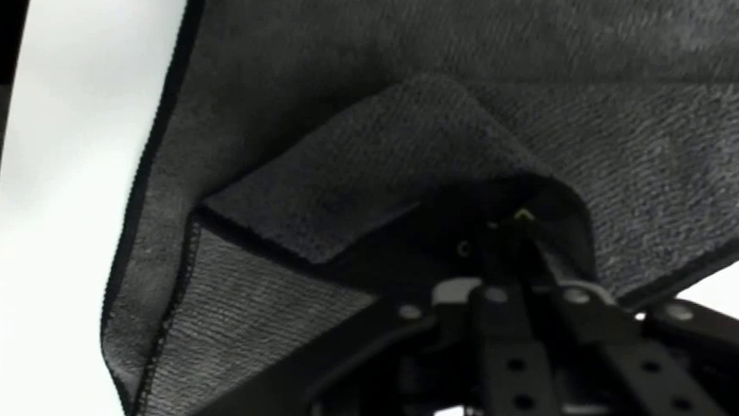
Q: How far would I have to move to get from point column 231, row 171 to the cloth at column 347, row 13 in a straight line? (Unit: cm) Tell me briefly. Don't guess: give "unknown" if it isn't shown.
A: Straight line: 6.8 cm.
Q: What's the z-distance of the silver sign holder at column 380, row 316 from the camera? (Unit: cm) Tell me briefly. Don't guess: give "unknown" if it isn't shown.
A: unknown
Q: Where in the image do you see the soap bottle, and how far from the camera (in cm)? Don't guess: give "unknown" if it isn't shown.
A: unknown
